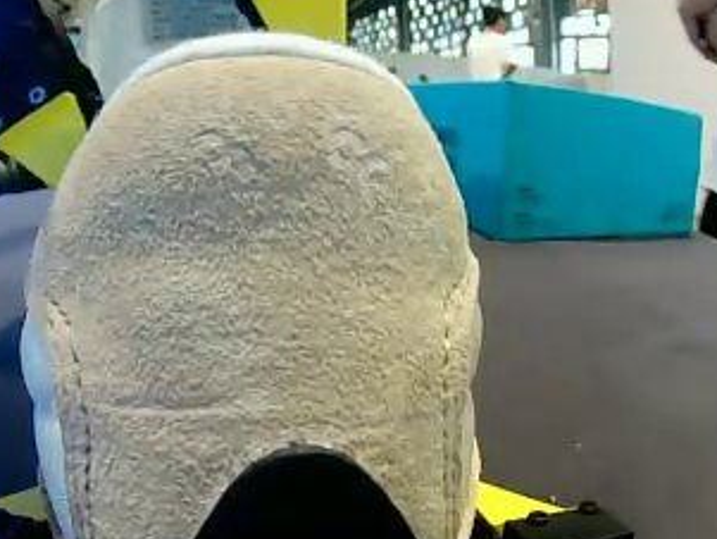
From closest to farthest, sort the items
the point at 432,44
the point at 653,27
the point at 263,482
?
1. the point at 263,482
2. the point at 653,27
3. the point at 432,44

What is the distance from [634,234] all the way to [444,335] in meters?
0.494

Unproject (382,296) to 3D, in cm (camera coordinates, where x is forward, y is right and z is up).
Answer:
(6.6, 0.3, -0.4)

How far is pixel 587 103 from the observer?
1.331 ft

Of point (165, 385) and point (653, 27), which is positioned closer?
point (165, 385)

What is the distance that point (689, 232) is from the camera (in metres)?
0.506

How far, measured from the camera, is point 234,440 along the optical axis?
59 mm

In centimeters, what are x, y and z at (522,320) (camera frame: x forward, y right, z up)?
(27.6, 9.5, -2.8)

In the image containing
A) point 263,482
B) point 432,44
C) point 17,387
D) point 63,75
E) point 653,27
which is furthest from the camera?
point 432,44

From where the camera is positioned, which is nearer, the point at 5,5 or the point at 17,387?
the point at 5,5

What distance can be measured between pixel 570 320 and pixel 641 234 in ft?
0.919

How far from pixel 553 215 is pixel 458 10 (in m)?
7.246

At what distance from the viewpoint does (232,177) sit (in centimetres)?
5.8

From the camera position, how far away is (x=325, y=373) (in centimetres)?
6.3

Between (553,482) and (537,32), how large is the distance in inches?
268.96

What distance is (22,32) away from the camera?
0.094 m

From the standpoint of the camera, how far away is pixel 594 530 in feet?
0.237

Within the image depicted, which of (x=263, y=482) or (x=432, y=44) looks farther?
(x=432, y=44)

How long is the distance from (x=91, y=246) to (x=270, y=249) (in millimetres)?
24

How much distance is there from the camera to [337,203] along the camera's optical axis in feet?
0.204

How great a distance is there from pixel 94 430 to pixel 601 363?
0.769ft

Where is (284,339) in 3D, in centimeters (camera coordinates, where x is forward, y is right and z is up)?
(6.1, -0.9, -0.9)

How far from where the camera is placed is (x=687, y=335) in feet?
0.850
